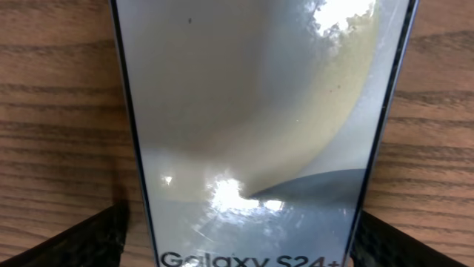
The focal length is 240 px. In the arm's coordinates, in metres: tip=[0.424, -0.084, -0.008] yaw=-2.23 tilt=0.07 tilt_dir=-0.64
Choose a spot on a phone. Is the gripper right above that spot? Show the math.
Phone: at (259, 111)
Spot straight below the gripper: (235, 219)
Gap right in the picture ≈ 0.007 m
Gap up in the picture ≈ 0.047 m
Picture right, in the arm's axes = (cos(yaw), sin(yaw)) = (cos(-2.23), sin(-2.23)) = (-0.612, -0.790)
Picture up, in the arm's axes = (-sin(yaw), cos(yaw)) = (0.790, -0.612)
Move = gap right × picture right + gap up × picture up = 0.007 × (-0.612, -0.790) + 0.047 × (0.790, -0.612) = (0.033, -0.034) m
Goal = tip + move = (0.424, -0.084) + (0.033, -0.034) = (0.457, -0.118) m
Distance to move = √(0.033² + (-0.034)²) = 0.047 m
Lined up (within 0.02 m)? 0.047 ≥ 0.02, so no
